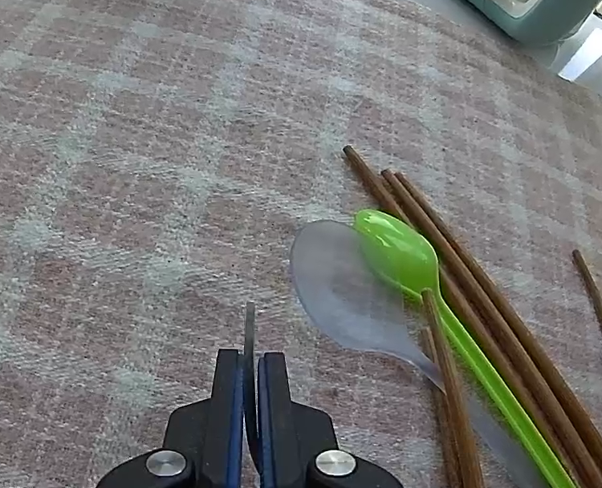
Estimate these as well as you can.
Q: Estimate the distance between the camera and pixel [378, 262].
A: From where the picture was taken, pixel [378, 262] is about 7.0 in away.
Q: Estimate how far from the lens pixel [268, 334] is.
A: The range from the camera to pixel [268, 334] is 6.3 in.
Q: Find the distance between pixel [21, 256] and the camera.
A: In camera coordinates, pixel [21, 256] has a depth of 5.7 in.
Q: dist pixel [378, 262] to pixel [477, 411]?
A: distance from pixel [378, 262] to pixel [477, 411] is roughly 2.7 in
Q: Tell me the distance from the camera to pixel [131, 265].
A: The z-distance from the camera to pixel [131, 265] is 6.1 in.
Q: what is distance of pixel [590, 413] to the camera
A: In this image, the depth of pixel [590, 413] is roughly 7.3 in.
Q: Work out how far pixel [131, 265] is from pixel [268, 334].
A: Going straight from pixel [131, 265] to pixel [268, 334] covers 2.0 in.
